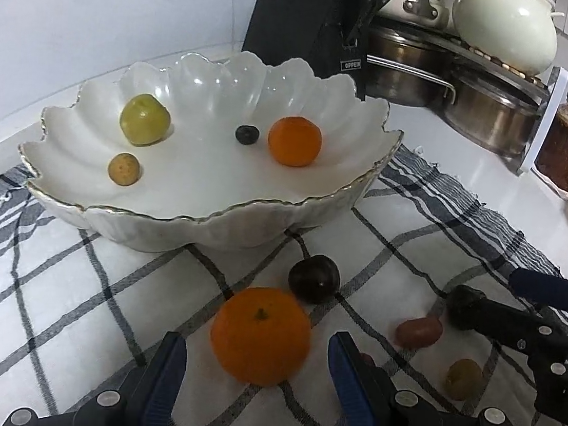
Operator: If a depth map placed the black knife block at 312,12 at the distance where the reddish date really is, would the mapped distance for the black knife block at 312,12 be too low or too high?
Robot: Too low.
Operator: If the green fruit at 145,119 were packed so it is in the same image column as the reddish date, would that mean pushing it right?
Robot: Yes.
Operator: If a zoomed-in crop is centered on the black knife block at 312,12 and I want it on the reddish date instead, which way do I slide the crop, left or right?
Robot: Right.
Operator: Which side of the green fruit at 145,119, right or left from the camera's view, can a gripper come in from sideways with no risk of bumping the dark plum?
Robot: Left.
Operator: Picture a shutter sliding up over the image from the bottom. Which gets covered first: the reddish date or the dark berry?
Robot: The reddish date.
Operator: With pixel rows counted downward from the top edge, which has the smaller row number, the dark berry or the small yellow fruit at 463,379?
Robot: The dark berry.
